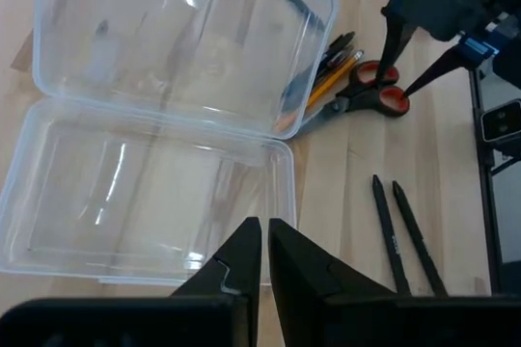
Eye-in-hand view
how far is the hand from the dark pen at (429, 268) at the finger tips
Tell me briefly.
The dark pen at (429, 268) is 27.7 centimetres away.
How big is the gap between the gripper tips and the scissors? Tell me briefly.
Distance is 29.1 centimetres.
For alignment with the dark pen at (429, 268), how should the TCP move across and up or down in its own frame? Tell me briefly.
Go 18.1 centimetres right and 13.5 centimetres down.
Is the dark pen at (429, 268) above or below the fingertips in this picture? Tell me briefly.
In the picture, the dark pen at (429, 268) is below the fingertips.
